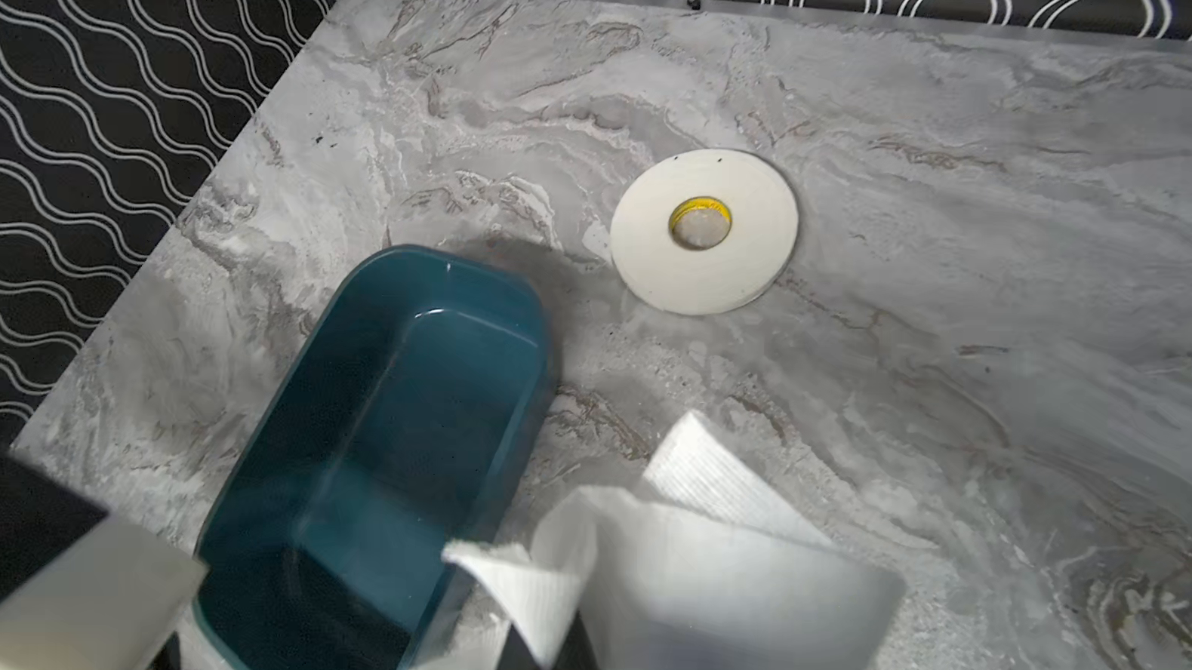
I'd like to know the width of the white tape roll. (in cm) Format: JSON
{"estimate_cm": 12.2}
The white tape roll — depth? (in cm) Format: JSON
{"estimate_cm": 35.1}
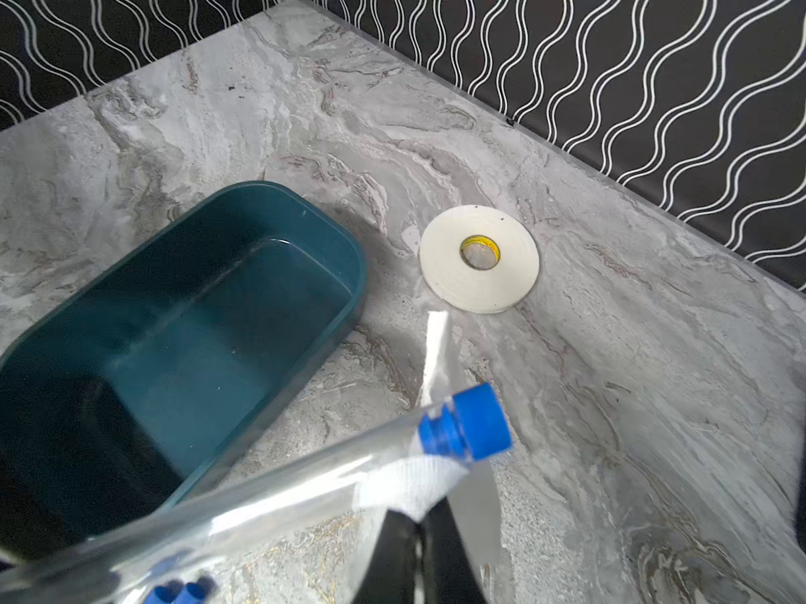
The teal tray — depth? (in cm) Format: JSON
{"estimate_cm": 28.0}
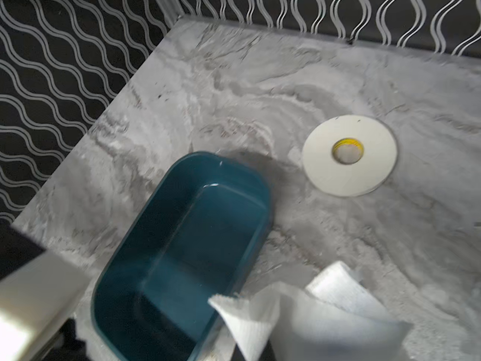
The teal tray — depth? (in cm) Format: JSON
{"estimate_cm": 36.4}
